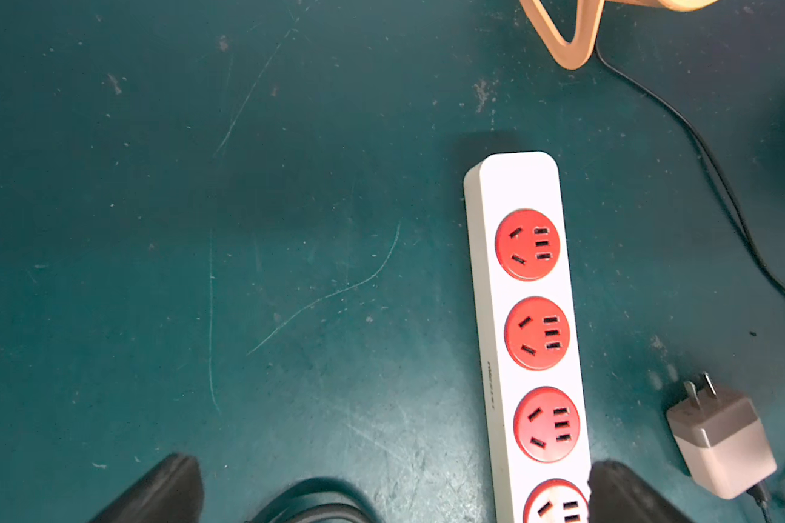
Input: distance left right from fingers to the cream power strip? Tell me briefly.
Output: Maybe 7.2 cm right.
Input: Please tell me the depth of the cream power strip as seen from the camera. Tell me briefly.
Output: Roughly 21.3 cm from the viewpoint.
